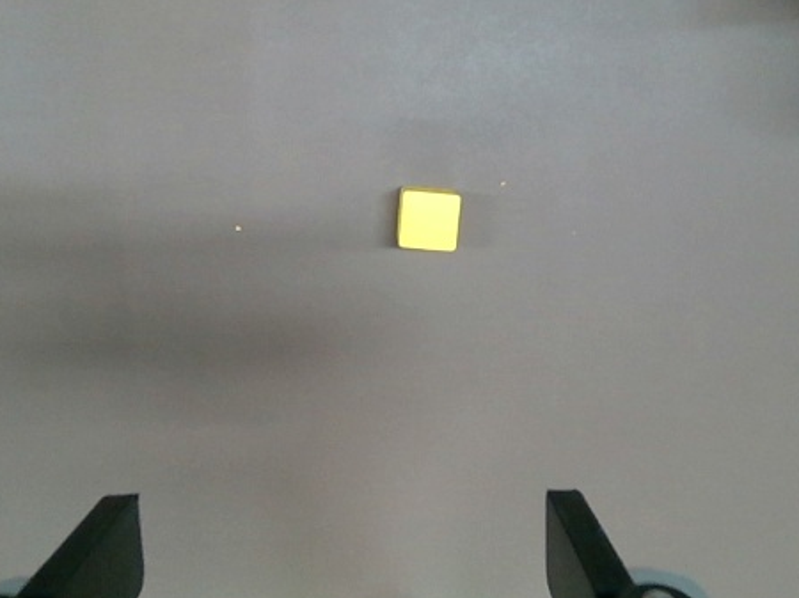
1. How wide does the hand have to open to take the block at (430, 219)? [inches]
2.2 inches
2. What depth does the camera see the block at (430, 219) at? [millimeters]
595 millimeters
